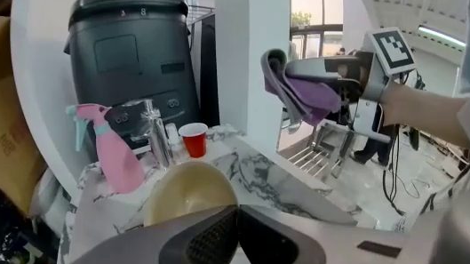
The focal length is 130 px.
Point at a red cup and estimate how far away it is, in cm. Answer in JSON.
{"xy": [194, 133], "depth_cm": 32.9}
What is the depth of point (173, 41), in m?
0.465
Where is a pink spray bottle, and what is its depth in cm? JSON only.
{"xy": [123, 169], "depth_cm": 22.1}
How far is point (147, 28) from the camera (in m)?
0.368
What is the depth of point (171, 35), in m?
0.448
